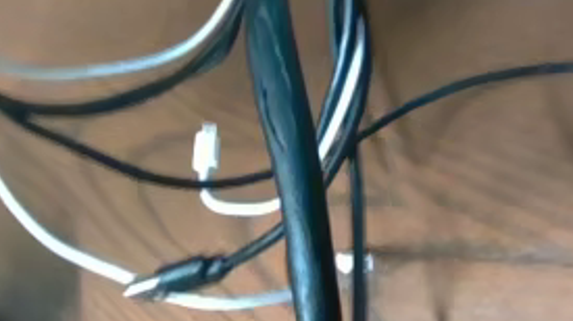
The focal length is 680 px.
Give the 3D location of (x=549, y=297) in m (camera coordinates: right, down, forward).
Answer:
(0.105, 0.055, 0.265)

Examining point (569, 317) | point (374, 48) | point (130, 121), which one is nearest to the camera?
point (569, 317)

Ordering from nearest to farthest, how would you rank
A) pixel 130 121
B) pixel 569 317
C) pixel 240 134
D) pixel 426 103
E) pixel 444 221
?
pixel 569 317, pixel 444 221, pixel 426 103, pixel 240 134, pixel 130 121

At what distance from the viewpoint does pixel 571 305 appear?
0.259 metres

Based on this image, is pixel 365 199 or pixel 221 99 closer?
pixel 365 199

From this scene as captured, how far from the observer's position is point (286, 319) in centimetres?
34.3

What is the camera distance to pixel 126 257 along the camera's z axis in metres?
0.436

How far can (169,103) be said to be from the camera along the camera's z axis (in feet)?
1.508

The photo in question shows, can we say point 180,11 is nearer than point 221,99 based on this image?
No

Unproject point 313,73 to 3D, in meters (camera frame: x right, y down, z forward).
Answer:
(0.016, -0.049, 0.385)

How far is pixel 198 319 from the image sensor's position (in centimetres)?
38.0

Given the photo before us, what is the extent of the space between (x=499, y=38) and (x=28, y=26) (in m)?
0.461

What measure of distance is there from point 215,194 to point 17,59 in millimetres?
317

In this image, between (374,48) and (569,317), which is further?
(374,48)

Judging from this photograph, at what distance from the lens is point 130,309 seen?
16.51 inches

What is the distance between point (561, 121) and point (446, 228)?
6.8cm

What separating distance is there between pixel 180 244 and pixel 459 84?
0.192m

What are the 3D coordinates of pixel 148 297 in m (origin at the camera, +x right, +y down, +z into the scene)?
(-0.083, 0.083, 0.411)

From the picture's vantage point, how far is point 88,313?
1.453 ft

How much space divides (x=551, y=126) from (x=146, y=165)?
0.873 feet

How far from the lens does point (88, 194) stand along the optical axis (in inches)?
19.09

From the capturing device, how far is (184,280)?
0.392 meters
